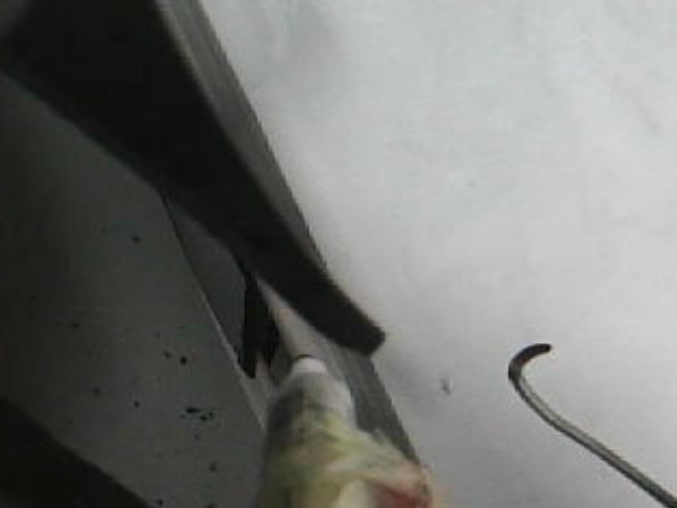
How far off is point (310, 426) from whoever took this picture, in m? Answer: About 0.134 meters
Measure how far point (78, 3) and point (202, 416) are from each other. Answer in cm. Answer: About 108.0 centimeters
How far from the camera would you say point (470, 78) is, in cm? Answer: About 25.1 centimeters
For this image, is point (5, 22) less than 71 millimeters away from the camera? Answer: Nope
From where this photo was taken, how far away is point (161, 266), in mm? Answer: About 1241 millimeters
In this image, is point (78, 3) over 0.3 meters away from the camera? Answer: Nope
